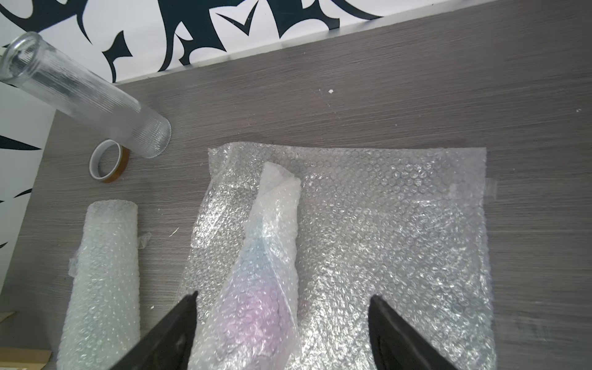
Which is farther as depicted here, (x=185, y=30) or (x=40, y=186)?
(x=40, y=186)

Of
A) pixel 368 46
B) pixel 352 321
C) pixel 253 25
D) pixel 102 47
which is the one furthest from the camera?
pixel 102 47

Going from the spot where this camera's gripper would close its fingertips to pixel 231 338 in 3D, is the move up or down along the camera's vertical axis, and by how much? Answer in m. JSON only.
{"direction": "down", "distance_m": 0.100}

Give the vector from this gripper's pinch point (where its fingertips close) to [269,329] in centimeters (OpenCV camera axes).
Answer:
(-1.8, 9.2, 12.6)

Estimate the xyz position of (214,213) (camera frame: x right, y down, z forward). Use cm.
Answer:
(-12.3, 4.4, 35.6)

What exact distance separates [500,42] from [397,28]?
5.66 inches

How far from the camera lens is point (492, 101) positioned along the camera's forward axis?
282mm

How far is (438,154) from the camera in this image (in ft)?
0.910

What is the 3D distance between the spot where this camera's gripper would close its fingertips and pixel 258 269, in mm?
151

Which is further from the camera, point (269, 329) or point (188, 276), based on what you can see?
point (188, 276)

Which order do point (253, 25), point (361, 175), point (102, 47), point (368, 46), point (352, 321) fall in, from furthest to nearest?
point (102, 47) → point (253, 25) → point (368, 46) → point (361, 175) → point (352, 321)

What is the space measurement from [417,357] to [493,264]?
26.6 centimetres

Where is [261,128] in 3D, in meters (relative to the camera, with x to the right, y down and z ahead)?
(-0.045, -0.097, 0.375)

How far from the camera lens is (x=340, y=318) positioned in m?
0.267

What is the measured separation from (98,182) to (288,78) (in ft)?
1.504

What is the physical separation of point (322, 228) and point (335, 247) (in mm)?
29

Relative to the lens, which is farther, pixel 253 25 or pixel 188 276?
pixel 253 25

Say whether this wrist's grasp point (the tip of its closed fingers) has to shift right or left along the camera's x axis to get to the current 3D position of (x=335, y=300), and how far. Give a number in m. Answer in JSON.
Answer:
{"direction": "right", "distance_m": 0.065}

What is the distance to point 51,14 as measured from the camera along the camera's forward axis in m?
0.406

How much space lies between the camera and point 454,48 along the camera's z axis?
0.316 meters

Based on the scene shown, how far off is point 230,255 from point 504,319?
1.128ft

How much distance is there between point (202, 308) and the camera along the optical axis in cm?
32.0

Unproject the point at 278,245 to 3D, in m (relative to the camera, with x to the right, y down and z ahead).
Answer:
(-0.009, 0.067, 0.251)

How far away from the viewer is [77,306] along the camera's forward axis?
0.933 feet

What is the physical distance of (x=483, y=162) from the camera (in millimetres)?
266

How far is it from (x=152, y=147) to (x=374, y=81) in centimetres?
42.1

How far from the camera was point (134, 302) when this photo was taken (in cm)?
31.7
